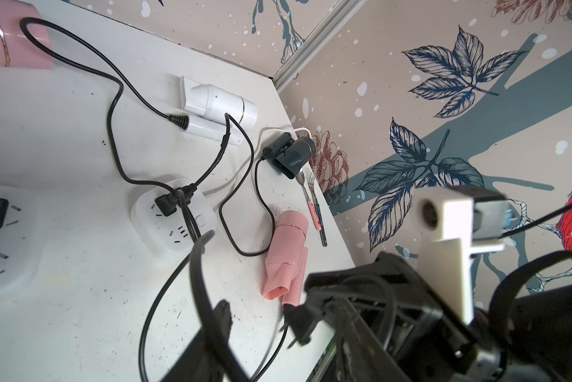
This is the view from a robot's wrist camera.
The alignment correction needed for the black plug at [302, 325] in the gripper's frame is 1.7 centimeters right and 7.8 centimeters down.
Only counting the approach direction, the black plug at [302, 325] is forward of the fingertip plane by 4.2 centimeters.
